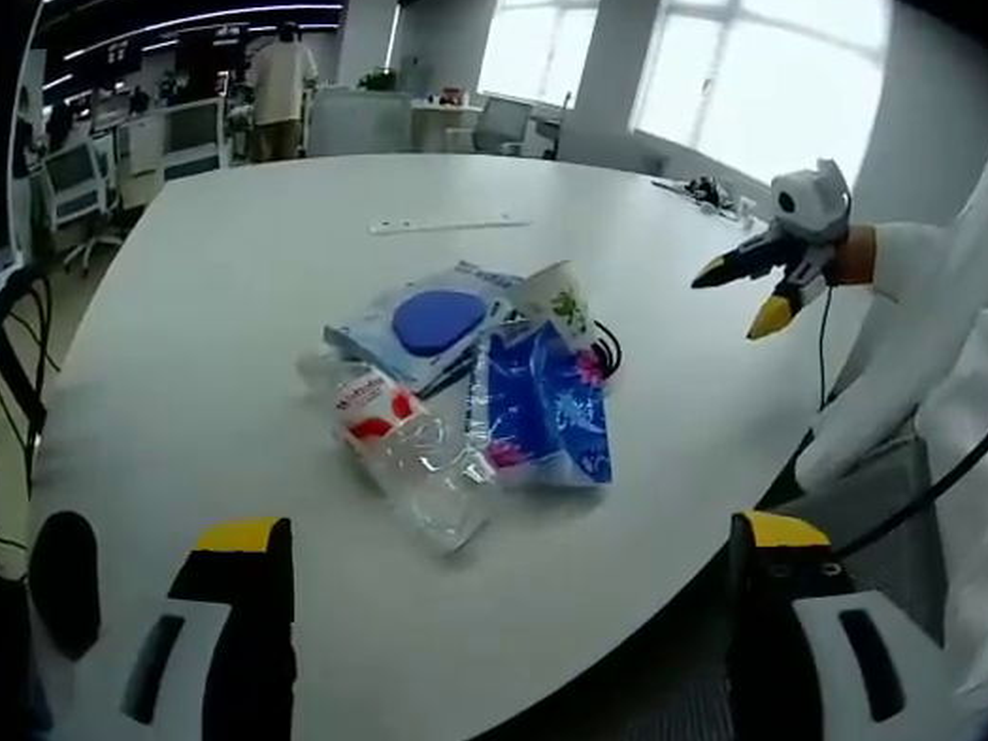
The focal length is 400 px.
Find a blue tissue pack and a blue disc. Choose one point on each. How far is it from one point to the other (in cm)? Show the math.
Blue tissue pack: pixel (534, 408), depth ≈ 27.7 cm
Blue disc: pixel (430, 321), depth ≈ 37.6 cm
Gap in the image plane ≈ 11.5 cm
Depth gap = 37.6 - 27.7 = 9.9 cm
Total distance = sqrt(gap in the image plane^2 + depth gap^2) = sqrt(11.5^2 + 9.9^2) = 15.2 cm
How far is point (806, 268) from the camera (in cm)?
30.2
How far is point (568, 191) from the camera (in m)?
0.990
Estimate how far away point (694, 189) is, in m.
1.576
